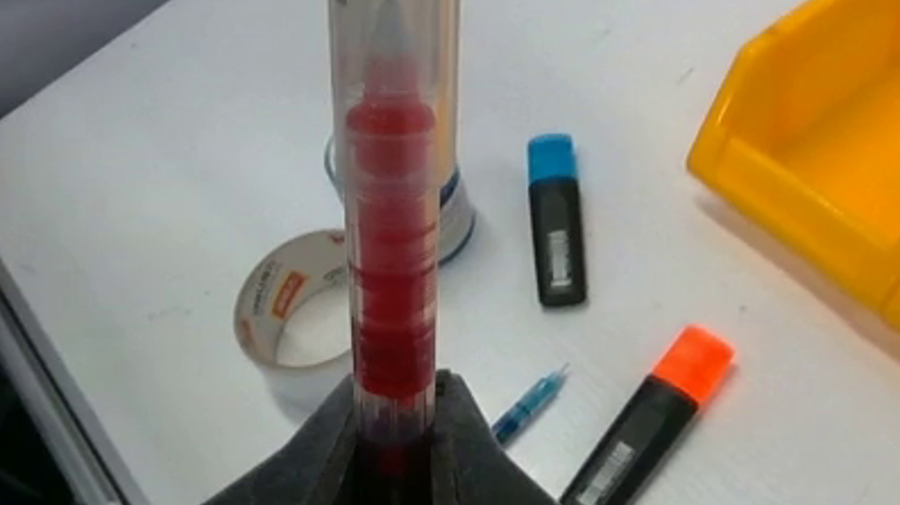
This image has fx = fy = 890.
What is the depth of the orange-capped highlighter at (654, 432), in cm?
37.7
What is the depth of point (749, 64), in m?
0.41
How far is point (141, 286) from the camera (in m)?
0.53
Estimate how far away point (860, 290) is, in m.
0.39
